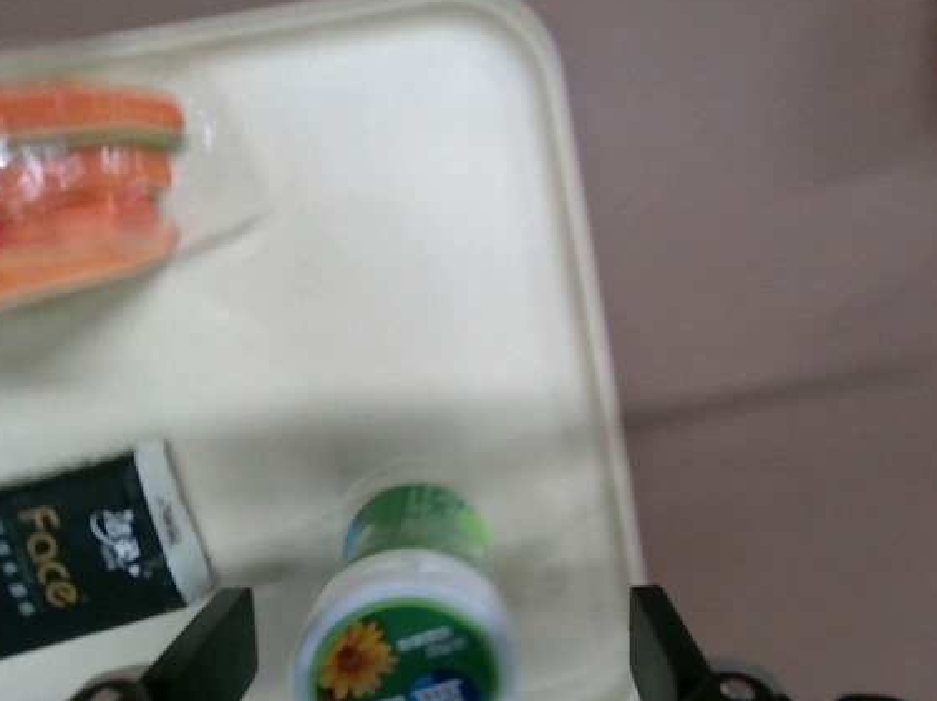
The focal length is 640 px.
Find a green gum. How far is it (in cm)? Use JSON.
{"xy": [403, 658], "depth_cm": 15.5}
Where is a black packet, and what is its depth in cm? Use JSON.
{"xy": [65, 549], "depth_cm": 19.7}
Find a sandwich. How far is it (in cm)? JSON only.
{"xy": [65, 181], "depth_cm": 16.8}
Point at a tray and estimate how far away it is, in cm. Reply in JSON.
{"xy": [430, 292], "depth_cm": 22.4}
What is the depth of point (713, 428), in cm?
24.0
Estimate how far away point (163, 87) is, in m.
0.21
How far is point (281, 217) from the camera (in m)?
0.22
